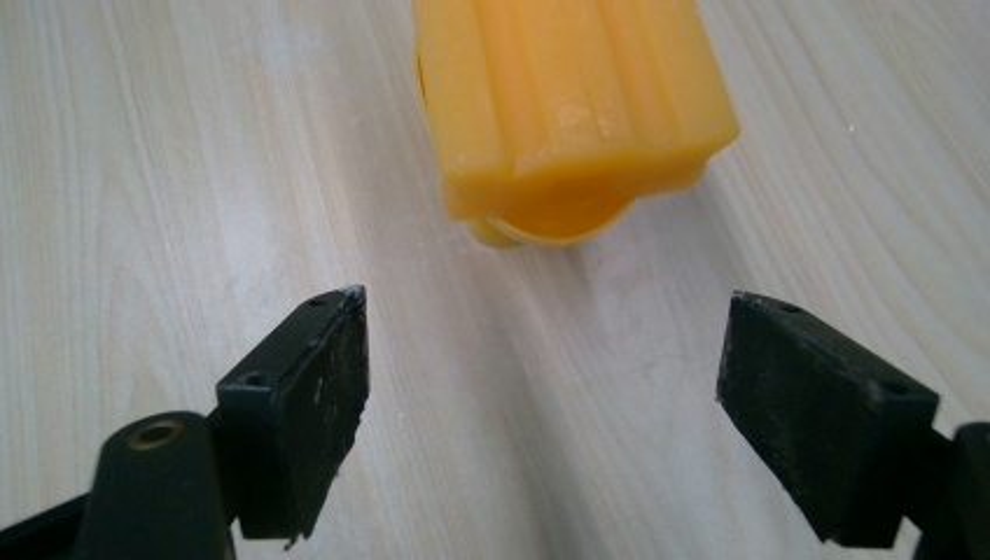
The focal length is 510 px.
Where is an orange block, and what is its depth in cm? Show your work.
Position in the image: (582, 122)
Edge pixels: (428, 122), (736, 122)
Size in the image = 736 - 428 = 308 px
True size ≈ 7.2 cm
Distance = focal length * true size / size in the image = 510 * 7.2 / 308 = 11.9 cm
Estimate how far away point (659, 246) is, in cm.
20.2
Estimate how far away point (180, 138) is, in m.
0.207
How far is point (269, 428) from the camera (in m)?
0.065
